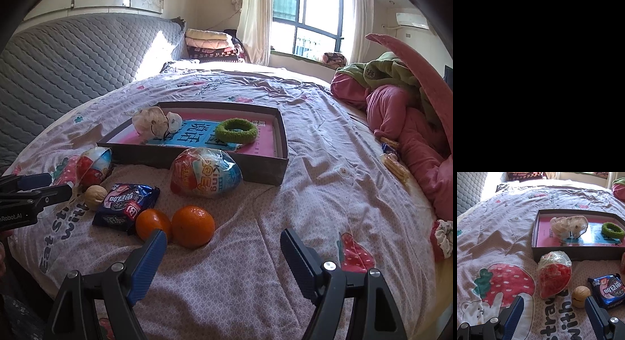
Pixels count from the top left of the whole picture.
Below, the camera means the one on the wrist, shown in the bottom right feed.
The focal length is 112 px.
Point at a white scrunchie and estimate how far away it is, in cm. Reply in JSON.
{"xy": [569, 225], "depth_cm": 22.7}
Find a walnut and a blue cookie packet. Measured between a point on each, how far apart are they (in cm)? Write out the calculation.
Walnut: pixel (581, 296), depth ≈ 14.8 cm
Blue cookie packet: pixel (610, 291), depth ≈ 15.6 cm
Gap in the image plane ≈ 5.0 cm
Depth gap = 15.6 - 14.8 = 0.8 cm
Distance = sqrt(gap in the image plane^2 + depth gap^2) = sqrt(5.0^2 + 0.8^2) = 5.1 cm
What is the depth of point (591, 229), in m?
0.310
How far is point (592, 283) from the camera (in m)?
0.174
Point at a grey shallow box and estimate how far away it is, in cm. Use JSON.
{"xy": [582, 253], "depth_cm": 20.9}
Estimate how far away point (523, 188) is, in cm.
72.6
